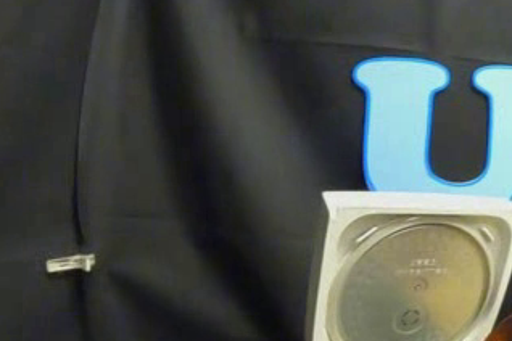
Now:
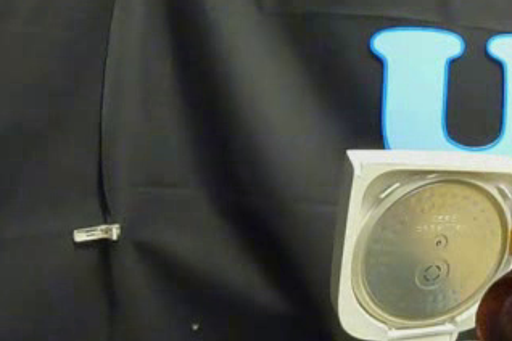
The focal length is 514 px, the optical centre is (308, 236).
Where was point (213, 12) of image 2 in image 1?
[194, 37]
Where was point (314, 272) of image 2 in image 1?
[291, 309]
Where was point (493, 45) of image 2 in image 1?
[479, 77]
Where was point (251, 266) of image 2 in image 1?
[228, 299]
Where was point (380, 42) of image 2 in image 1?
[364, 72]
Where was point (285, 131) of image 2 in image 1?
[264, 162]
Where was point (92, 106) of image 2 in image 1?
[69, 132]
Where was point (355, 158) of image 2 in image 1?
[331, 201]
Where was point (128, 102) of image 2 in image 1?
[105, 128]
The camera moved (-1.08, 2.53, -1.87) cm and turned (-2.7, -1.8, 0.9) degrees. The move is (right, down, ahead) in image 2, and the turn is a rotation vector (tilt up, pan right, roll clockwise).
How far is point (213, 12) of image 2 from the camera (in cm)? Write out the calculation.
In image 1: (194, 37)
Lens distortion: too large to triangulate
Depth by eye ≈ 87.9 cm
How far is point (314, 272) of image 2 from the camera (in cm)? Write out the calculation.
In image 1: (291, 309)
Lens distortion: too large to triangulate
Depth by eye ≈ 95.6 cm
